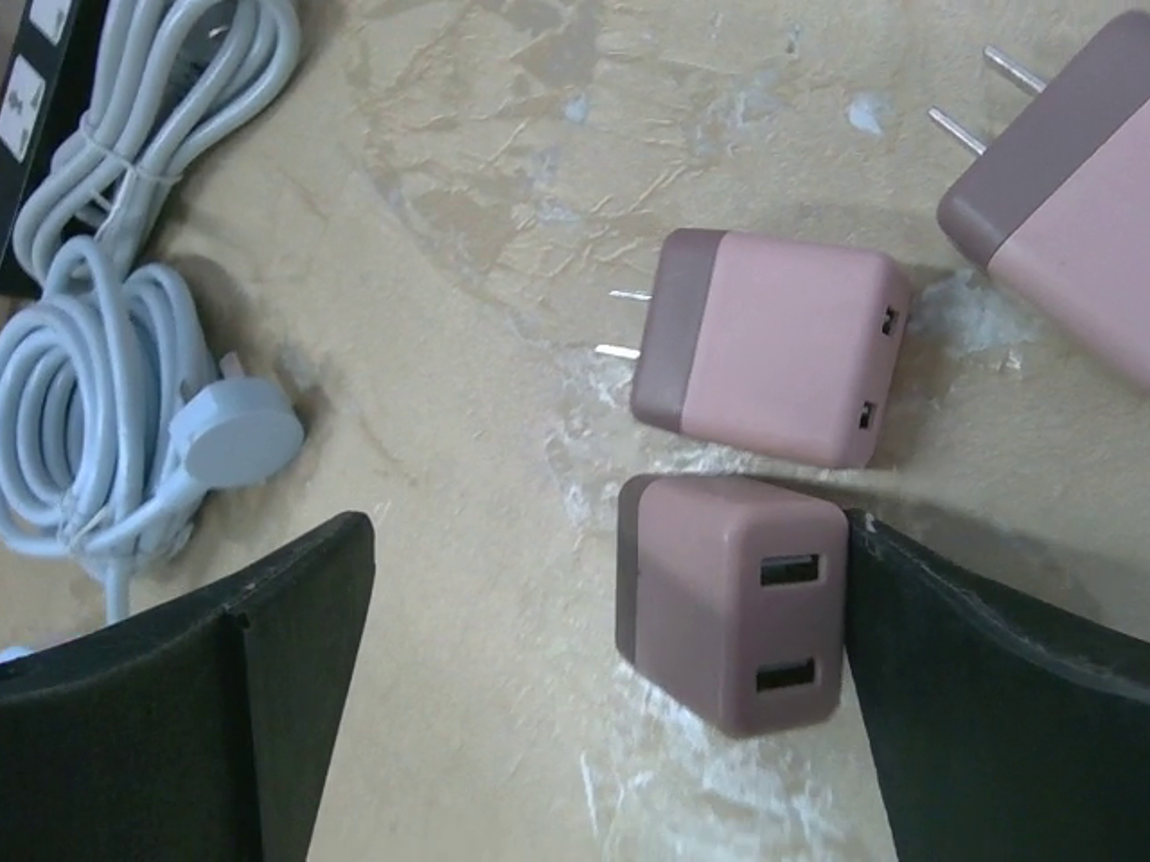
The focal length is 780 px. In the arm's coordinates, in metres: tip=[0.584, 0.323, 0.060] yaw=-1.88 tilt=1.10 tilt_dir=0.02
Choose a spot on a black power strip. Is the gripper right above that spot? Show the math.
Black power strip: at (53, 63)
Where the gripper would land: (622, 523)
Offset right in the image ~ -0.252 m
Offset up in the image ~ 0.179 m
Image right, in the arm's axes = (cos(yaw), sin(yaw)) = (cos(-1.88), sin(-1.88)) = (-0.304, -0.953)
Image up, in the arm's axes = (-sin(yaw), cos(yaw)) = (0.953, -0.304)
Move = offset right * image right + offset up * image up = -0.252 * (-0.304, -0.953) + 0.179 * (0.953, -0.304) = (0.247, 0.186) m
Goal = tip + move = (0.584, 0.323) + (0.247, 0.186) = (0.831, 0.509) m
Distance to move = sqrt(0.247**2 + 0.186**2) = 0.309 m
Lined up (within 0.02 m)? 0.309 >= 0.02, so no
